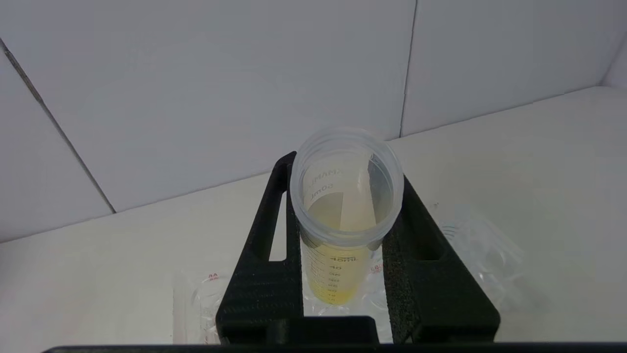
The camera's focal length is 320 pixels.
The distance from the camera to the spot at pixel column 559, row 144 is 43.2 cm.
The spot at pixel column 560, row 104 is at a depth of 51.6 cm.
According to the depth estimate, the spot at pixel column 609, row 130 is 45.0 cm from the camera.
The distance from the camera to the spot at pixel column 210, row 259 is 33.1 cm.
